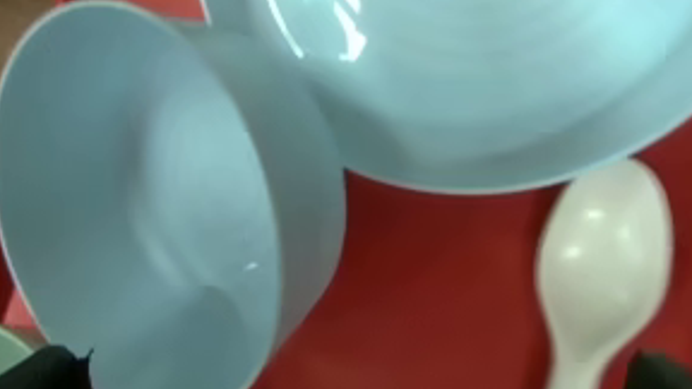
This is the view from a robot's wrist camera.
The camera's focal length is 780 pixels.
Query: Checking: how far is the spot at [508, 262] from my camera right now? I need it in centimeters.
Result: 23.3 cm.
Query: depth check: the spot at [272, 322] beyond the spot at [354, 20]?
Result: No.
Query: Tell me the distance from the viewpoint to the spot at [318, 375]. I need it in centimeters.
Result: 25.7 cm.
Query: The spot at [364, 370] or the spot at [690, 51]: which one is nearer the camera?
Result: The spot at [690, 51].
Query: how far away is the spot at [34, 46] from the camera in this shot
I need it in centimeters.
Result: 22.3 cm.
